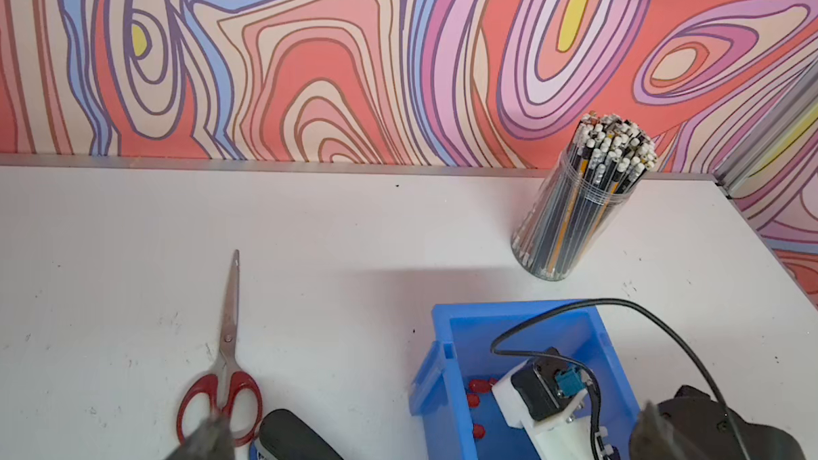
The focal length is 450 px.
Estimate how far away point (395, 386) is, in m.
0.43
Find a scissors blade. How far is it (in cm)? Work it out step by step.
Pixel: (233, 276)
Edge pixels: (226, 355), (235, 250)
Span in the image = √((235 − 226)² + (355 − 250)²) = 105 px
Actual span ≈ 10.2 cm
Depth = focal length × actual span / span in the image = 450 × 10.2 / 105 = 43.7 cm
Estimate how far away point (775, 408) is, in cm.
51.9
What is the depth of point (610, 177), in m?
0.44
